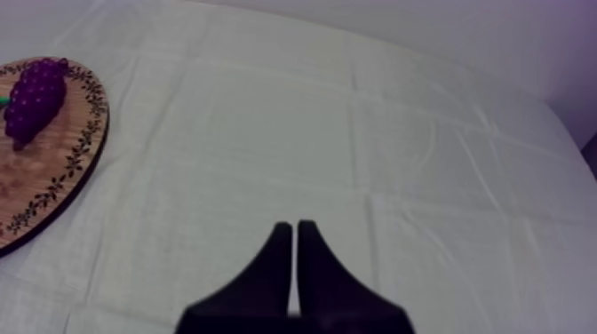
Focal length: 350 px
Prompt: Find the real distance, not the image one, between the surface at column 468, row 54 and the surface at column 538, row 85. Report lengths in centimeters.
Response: About 21.0 centimeters

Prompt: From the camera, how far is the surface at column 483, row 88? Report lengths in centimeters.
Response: About 59.9 centimeters

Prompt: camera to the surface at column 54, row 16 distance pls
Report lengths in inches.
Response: About 18.2 inches

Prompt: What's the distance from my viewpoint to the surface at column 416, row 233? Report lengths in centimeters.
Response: About 33.7 centimeters

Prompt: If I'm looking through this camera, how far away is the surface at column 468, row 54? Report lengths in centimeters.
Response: About 62.2 centimeters

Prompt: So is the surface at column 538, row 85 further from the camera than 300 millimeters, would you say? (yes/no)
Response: Yes

